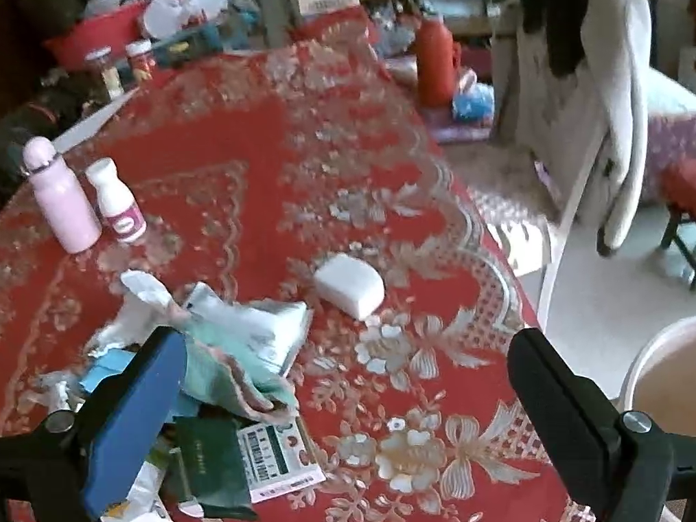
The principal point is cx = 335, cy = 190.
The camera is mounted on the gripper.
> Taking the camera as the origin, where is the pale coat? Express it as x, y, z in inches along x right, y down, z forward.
(18.2, -9.4, 25.6)
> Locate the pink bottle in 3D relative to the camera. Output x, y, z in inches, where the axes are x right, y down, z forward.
(-14.4, -1.1, 18.3)
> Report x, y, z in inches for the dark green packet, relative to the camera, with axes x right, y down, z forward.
(-3.3, 6.2, 9.0)
